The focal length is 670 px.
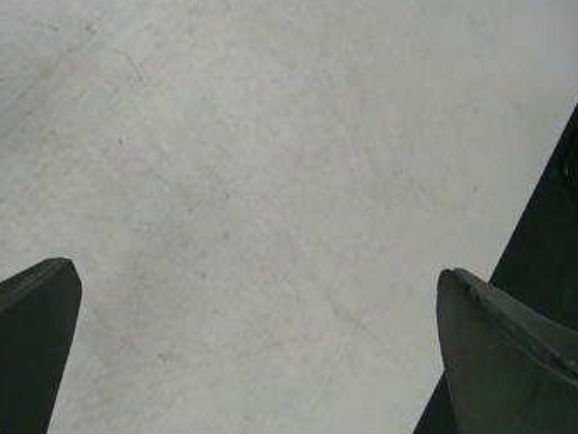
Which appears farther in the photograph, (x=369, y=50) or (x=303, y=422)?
(x=369, y=50)

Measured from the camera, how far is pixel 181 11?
33.7cm

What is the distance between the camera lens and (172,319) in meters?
0.331

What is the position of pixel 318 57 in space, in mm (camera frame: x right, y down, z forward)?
(17, -95, 396)

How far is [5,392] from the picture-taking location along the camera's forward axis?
113 millimetres

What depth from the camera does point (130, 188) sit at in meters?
0.318

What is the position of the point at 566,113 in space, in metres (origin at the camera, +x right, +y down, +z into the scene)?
(0.237, -0.089, 0.571)

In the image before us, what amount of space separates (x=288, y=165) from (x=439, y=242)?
0.140 m

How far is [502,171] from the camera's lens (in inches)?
20.07

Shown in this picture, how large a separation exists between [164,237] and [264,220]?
2.44 inches

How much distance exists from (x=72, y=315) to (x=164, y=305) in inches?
7.11

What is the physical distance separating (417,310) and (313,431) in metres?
0.110

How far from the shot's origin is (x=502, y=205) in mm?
509

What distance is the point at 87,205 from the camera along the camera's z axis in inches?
12.02

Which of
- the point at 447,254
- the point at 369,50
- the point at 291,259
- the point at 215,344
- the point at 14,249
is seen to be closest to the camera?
the point at 14,249

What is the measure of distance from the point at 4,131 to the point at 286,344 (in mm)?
186

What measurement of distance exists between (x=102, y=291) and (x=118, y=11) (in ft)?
0.437

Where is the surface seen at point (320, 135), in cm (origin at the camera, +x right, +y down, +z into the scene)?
(1.8, -4.8, 39.4)

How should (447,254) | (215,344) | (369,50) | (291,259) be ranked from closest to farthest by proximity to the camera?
(215,344) < (291,259) < (369,50) < (447,254)

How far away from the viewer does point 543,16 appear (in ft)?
1.811

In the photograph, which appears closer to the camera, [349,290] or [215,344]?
[215,344]

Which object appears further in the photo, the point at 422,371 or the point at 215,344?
the point at 422,371

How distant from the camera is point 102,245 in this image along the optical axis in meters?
0.309
